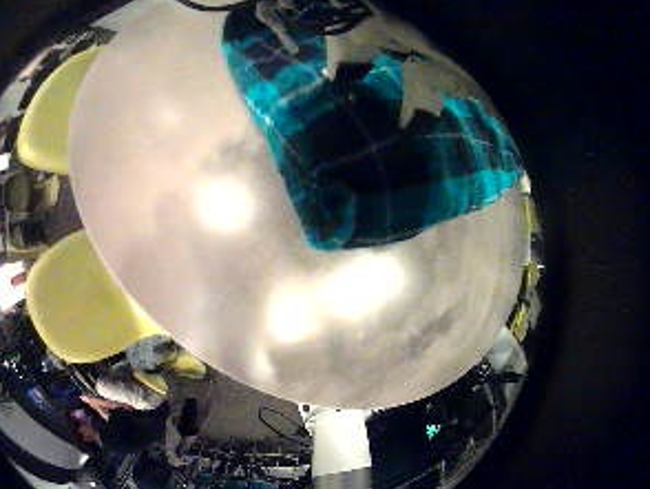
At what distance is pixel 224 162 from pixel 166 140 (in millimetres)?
46

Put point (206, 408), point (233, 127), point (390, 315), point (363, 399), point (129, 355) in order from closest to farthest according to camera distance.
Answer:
point (233, 127), point (390, 315), point (363, 399), point (129, 355), point (206, 408)

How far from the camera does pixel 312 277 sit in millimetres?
97

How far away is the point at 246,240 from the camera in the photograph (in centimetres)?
8.5

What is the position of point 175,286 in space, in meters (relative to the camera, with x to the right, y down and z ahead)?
(-0.098, 0.027, 0.078)

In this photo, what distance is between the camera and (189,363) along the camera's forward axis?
29.65 inches

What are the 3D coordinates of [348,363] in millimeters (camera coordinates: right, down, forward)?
(27, 92, 119)

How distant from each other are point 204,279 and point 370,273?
4.09 inches

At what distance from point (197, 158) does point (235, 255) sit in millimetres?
63

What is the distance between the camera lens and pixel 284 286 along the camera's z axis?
0.311 ft

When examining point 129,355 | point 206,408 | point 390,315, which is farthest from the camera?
point 206,408

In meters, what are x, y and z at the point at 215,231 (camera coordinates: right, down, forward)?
(-0.060, -0.010, 0.080)

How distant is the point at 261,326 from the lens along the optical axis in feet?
0.318

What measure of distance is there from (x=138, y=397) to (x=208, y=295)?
1197 millimetres

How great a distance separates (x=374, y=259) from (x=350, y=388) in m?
0.124

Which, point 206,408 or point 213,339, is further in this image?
point 206,408

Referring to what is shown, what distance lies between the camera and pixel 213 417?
1.012 metres

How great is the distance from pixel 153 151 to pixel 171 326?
137 millimetres

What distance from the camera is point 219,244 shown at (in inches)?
3.22

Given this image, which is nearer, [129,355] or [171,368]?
[129,355]

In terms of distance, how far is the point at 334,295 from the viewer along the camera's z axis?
0.103 meters

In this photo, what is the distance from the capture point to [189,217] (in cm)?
7.4

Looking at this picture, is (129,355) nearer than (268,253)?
No
